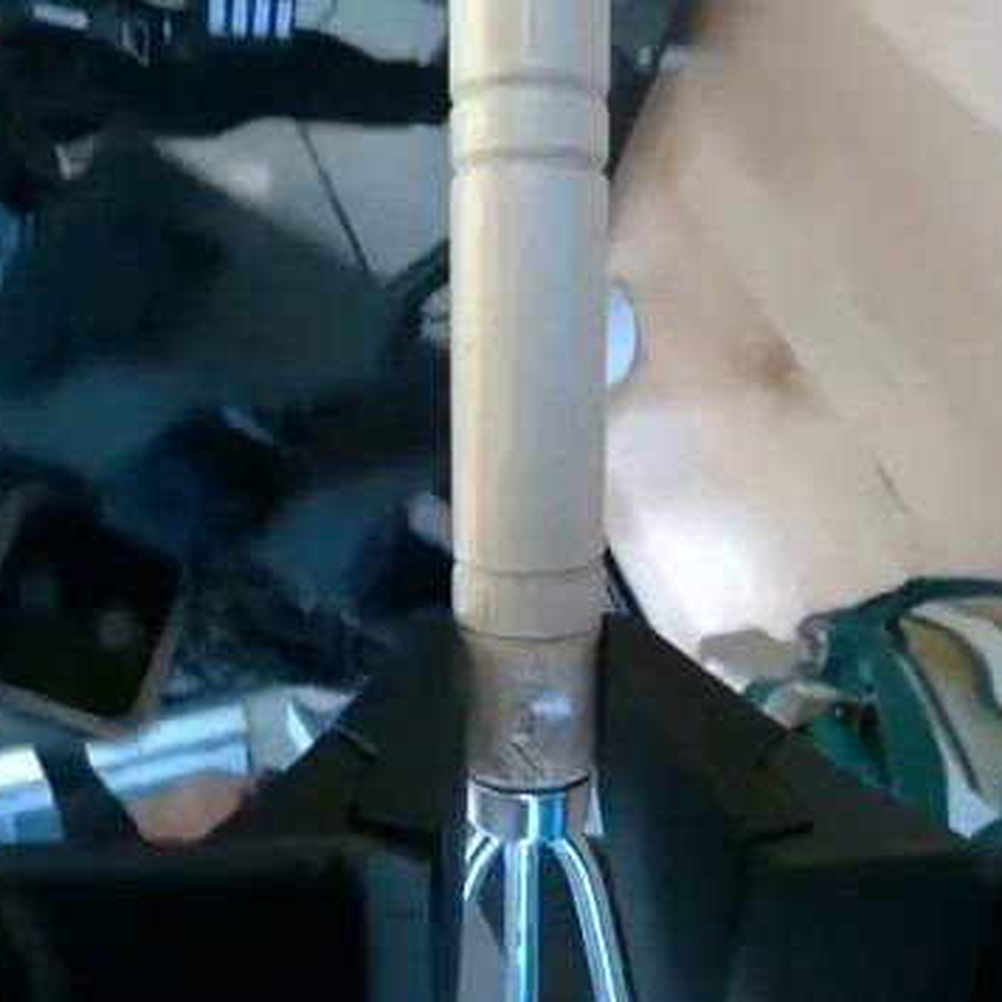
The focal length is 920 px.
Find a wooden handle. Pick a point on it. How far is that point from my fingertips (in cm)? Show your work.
Where the fingertips would meet: at (538, 656), depth ≈ 10.9 cm
Wooden handle: at (524, 685), depth ≈ 8.9 cm
Forward = object depth - fingertip depth = 8.9 - 10.9 = -2.0 cm
Right of the fingertips ≈ -0.3 cm
Down from the fingertips ≈ -0.1 cm
Total distance = √(forward² + right² + down²) = √((-2.0)² + (-0.3)² + (-0.1)²) = 2.0 cm
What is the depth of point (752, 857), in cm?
6.0
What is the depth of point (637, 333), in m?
0.603
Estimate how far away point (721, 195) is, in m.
0.513
